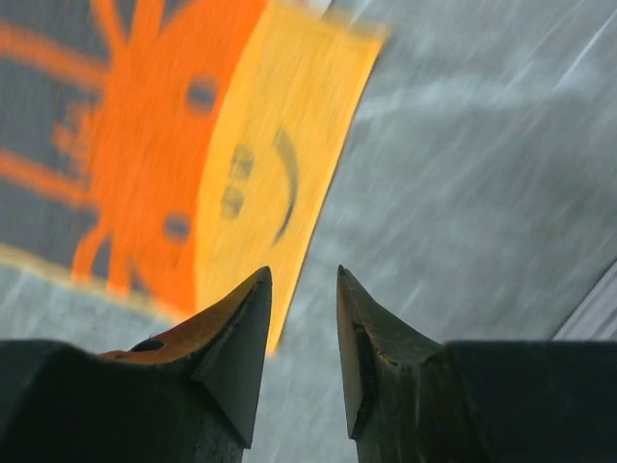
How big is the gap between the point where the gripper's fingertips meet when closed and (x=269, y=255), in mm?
127

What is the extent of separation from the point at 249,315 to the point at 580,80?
0.232 meters

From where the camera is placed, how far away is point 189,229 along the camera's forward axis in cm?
27.4

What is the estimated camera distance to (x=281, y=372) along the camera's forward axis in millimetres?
308

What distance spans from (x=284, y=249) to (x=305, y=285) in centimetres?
3.1

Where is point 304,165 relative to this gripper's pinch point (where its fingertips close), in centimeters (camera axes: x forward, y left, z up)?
(10.0, 0.3, 6.1)

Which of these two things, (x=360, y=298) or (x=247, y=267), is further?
(x=247, y=267)

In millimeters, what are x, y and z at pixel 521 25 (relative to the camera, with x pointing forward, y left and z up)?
(210, -115, 114)

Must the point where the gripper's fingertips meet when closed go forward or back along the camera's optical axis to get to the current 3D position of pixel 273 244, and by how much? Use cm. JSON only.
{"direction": "forward", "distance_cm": 12.1}

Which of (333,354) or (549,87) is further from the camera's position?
(333,354)

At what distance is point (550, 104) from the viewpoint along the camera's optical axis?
0.222 m

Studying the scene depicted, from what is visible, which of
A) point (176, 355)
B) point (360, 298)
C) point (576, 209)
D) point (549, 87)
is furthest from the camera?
point (576, 209)

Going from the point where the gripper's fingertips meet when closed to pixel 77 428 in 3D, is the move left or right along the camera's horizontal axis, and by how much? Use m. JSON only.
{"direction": "left", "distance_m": 0.018}

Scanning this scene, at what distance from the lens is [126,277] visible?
0.293 metres

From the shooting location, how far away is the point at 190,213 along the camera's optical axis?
270 mm

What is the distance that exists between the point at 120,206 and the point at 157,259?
47mm

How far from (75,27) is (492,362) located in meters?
0.298

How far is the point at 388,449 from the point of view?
59 mm

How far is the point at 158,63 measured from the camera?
0.238m

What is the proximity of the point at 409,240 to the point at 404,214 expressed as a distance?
19mm

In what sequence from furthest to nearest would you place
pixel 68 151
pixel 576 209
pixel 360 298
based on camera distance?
1. pixel 68 151
2. pixel 576 209
3. pixel 360 298

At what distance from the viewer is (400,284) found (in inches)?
10.64

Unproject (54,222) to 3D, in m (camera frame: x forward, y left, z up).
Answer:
(0.284, 0.198, 0.005)

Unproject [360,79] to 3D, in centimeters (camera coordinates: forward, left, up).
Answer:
(22.8, -2.7, 9.1)

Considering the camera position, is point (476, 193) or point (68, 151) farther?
point (68, 151)

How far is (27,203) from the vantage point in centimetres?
28.1

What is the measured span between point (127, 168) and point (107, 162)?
15mm
